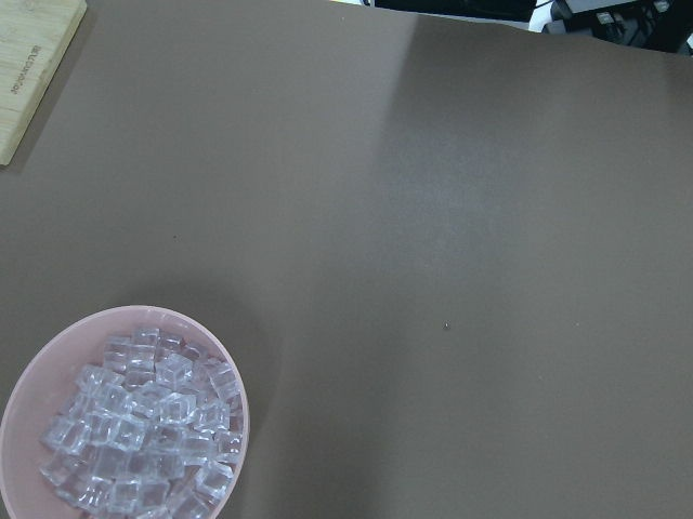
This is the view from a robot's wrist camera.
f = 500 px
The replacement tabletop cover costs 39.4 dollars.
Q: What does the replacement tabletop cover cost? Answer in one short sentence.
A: The replacement tabletop cover costs 39.4 dollars.
Q: Is the distance from the camera to the surface at (161,161) smaller than the distance from the camera to the ice at (134,431)? (Y/N)
A: N
Q: What's the distance to the surface at (643,98) from the camera position? (in cm)
A: 55.6
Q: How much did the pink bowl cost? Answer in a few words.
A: Can't tell from the photo.
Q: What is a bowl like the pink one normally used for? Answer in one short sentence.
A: A bowl is normally used for holding food or small items.
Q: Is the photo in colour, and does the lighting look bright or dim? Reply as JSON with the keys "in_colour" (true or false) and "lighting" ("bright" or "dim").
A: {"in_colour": true, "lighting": "dim"}
